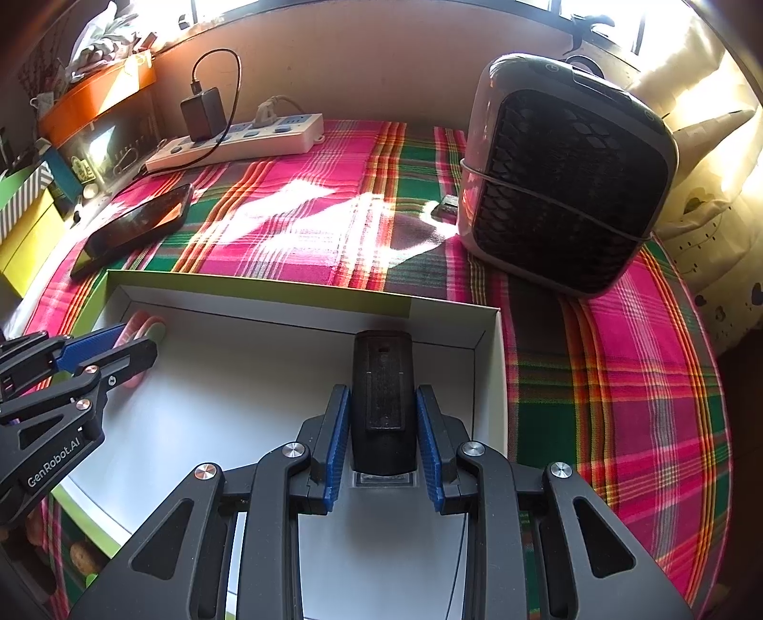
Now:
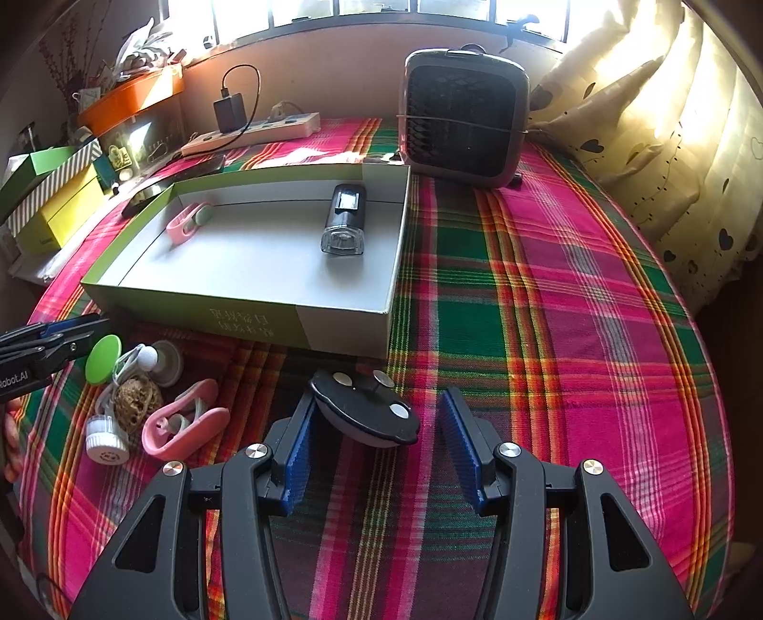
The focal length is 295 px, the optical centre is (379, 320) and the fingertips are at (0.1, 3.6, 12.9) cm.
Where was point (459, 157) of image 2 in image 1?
[556, 262]
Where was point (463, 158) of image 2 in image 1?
[560, 264]
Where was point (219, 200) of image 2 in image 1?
[178, 304]
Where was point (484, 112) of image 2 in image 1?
[610, 197]
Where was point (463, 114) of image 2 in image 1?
[578, 194]
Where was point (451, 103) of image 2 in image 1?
[563, 170]
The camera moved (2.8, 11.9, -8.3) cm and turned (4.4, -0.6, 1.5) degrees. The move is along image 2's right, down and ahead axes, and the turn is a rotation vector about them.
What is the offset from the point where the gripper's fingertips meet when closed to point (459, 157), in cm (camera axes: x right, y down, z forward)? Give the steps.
Same point in image 1: (556, 262)
Lens distortion: too large to triangulate
Estimated depth ≈ 22.7 cm
Right of the camera ≈ 7.2 cm
Down from the camera ≈ -14.5 cm
Offset = (right, down, depth) − fingertips = (7.2, -14.5, 22.7) − (0.1, 3.6, 12.9) = (7.1, -18.1, 9.8) cm
If I closed now, would that point be between the fingertips? no
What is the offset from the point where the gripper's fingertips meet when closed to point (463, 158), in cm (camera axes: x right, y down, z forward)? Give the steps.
Same point in image 1: (560, 264)
Lens distortion: too large to triangulate
Estimated depth ≈ 22.6 cm
Right of the camera ≈ 7.5 cm
Down from the camera ≈ -14.4 cm
Offset = (right, down, depth) − fingertips = (7.5, -14.4, 22.6) − (0.1, 3.6, 12.9) = (7.4, -18.0, 9.7) cm
If I closed now, would that point be between the fingertips? no
